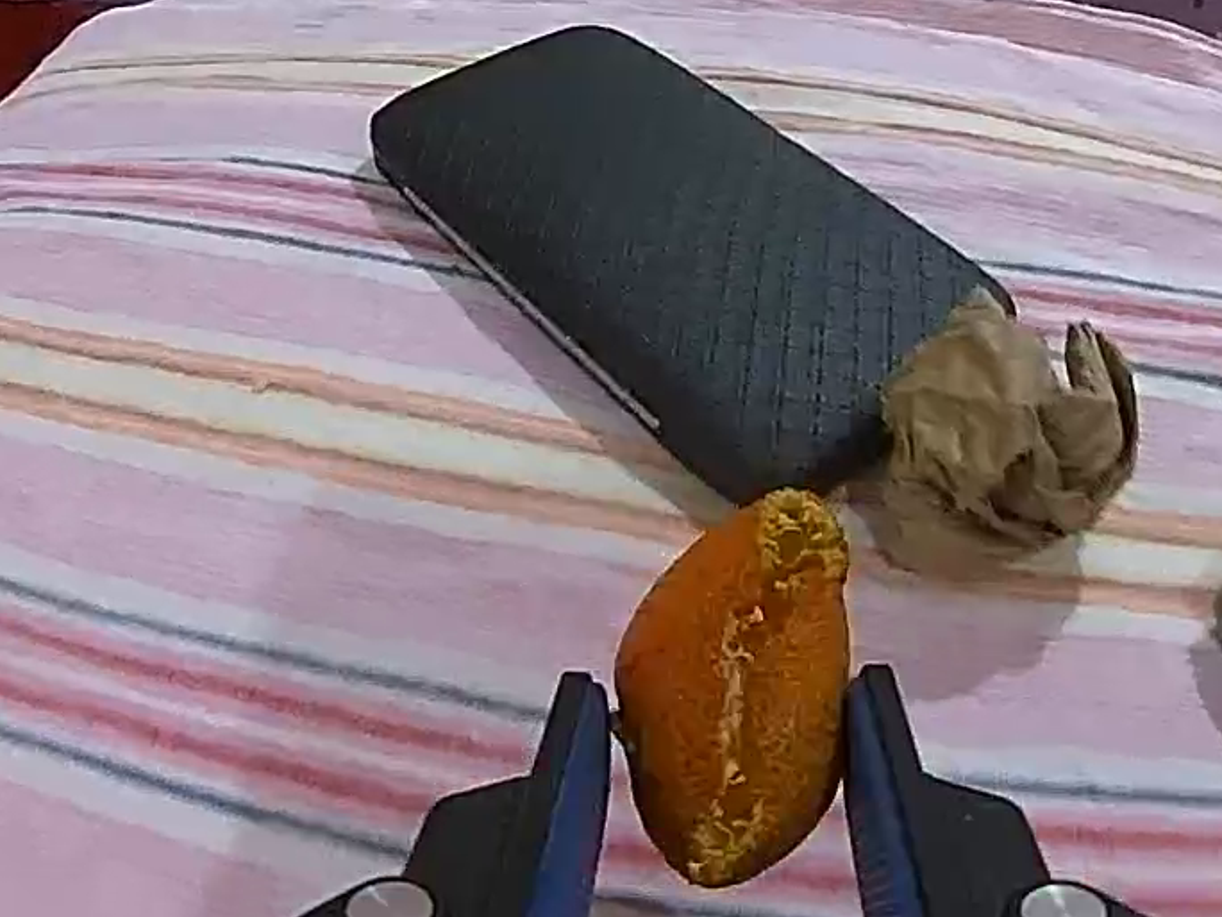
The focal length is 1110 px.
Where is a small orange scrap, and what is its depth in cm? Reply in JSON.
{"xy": [736, 649], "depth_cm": 11.0}
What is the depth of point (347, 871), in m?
0.149
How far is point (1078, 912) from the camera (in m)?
0.074
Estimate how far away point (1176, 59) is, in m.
0.313
